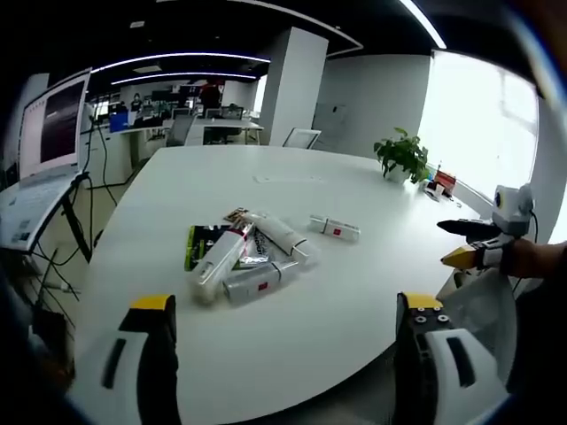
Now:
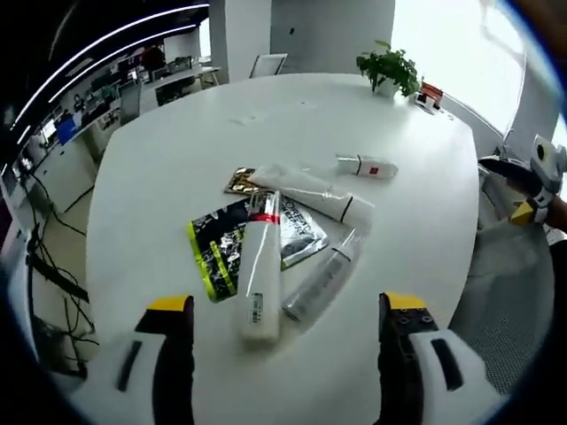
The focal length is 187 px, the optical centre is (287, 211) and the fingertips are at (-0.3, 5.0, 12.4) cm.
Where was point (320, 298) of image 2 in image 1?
[250, 292]
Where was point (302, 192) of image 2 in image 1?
[271, 230]
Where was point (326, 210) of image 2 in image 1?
[283, 245]
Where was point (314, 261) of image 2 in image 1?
[256, 269]
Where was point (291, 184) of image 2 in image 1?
[267, 224]
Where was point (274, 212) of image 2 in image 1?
[244, 232]
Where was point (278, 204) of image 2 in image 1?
[250, 231]
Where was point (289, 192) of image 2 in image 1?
[263, 229]
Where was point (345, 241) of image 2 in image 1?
[286, 266]
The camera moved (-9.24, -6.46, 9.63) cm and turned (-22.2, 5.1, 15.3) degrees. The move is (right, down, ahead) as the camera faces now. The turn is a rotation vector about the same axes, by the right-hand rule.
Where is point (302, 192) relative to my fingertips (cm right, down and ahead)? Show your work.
In image 1: (271, 230)
Lens distortion: small
With the camera's turn undone = (271, 230) rotated by (22.2, -5.1, -15.3) degrees = (249, 163)
Shift in x = 249 - 302 = -53 px
Pixels from centre = 249 - 287 = -38 px
Depth = (focal length * move right - pixels from centre * move ahead) / shift = (187 * (-9.24) - (-38) * 9.63) / (-53) = (-1727.88 - (-365.94)) / (-53) = -1361.94 / (-53) = 25.7 cm
Right of the camera = (x - centre x) * depth / focal length = (302 - 287) * 25.7 / 187 = 2.1 cm
Down from the camera = (y - centre y) * depth / focal length = (192 - 211) * 25.7 / 187 = -2.6 cm
From the fingertips = (right, down, depth) - fingertips = (2.1, -2.6, 25.7) - (-0.3, 5.0, 12.4) = (2.4, -7.6, 13.3) cm
Would the fingertips close on that exact spot? no
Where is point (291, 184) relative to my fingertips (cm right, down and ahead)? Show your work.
In image 1: (267, 224)
Lens distortion: small
With the camera's turn undone = (267, 224) rotated by (22.2, -5.1, -15.3) degrees = (243, 158)
Shift in x = 243 - 291 = -48 px
Pixels from centre = 243 - 287 = -44 px
Depth = (focal length * move right - pixels from centre * move ahead) / shift = (187 * (-9.24) - (-44) * 9.63) / (-48) = (-1727.88 - (-423.72)) / (-48) = -1304.16 / (-48) = 27.2 cm
Right of the camera = (x - centre x) * depth / focal length = (291 - 287) * 27.2 / 187 = 0.6 cm
Down from the camera = (y - centre y) * depth / focal length = (184 - 211) * 27.2 / 187 = -3.9 cm
From the fingertips = (right, down, depth) - fingertips = (0.6, -3.9, 27.2) - (-0.3, 5.0, 12.4) = (0.9, -8.9, 14.8) cm
Would the fingertips close on that exact spot? no
